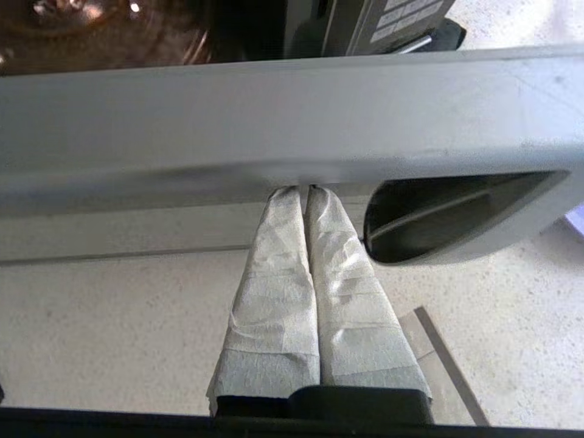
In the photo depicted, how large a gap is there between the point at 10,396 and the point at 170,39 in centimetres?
36.7

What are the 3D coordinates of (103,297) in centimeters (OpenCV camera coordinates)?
(-18.0, 7.5, 36.0)

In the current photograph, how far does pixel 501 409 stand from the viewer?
0.38 m

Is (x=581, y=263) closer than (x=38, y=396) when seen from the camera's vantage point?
No

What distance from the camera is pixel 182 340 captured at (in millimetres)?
361

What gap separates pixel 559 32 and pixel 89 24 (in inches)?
19.86

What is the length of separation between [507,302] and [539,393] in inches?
3.51

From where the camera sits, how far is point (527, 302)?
15.78 inches

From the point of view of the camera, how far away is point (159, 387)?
0.35 metres

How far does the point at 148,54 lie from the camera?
365 millimetres

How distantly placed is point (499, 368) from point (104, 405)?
0.37 m

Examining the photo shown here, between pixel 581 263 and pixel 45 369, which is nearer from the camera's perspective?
pixel 45 369

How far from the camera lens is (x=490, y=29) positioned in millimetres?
449

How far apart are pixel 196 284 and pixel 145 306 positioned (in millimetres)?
52

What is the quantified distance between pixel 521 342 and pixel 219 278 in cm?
29.9

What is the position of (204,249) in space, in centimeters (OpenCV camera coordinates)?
(-8.6, 2.9, 37.4)

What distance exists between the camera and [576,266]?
1.353 ft

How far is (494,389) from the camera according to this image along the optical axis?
384mm

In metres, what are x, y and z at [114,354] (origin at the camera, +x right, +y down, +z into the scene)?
(-0.166, 0.127, 0.353)

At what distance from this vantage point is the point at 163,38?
14.53 inches
